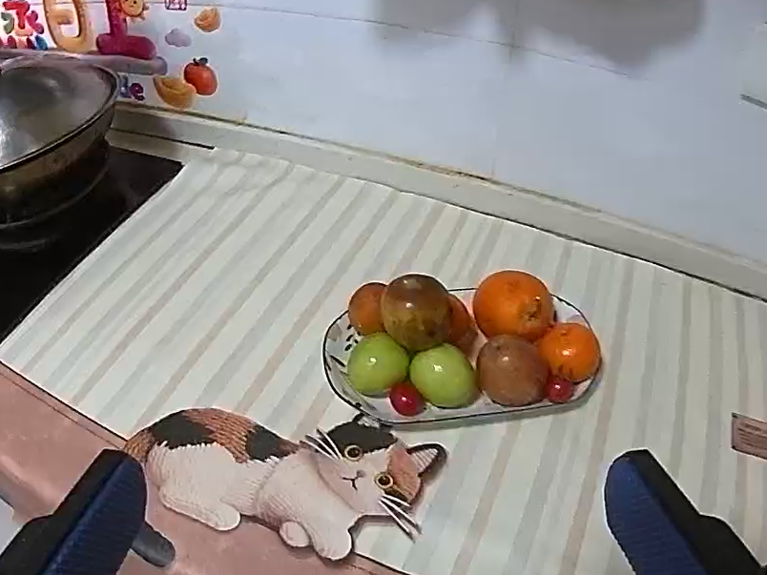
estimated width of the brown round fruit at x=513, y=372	2.5 inches
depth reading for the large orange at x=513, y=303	21.1 inches
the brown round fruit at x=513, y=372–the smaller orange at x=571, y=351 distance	2.8 inches
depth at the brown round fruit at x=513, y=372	19.6 inches
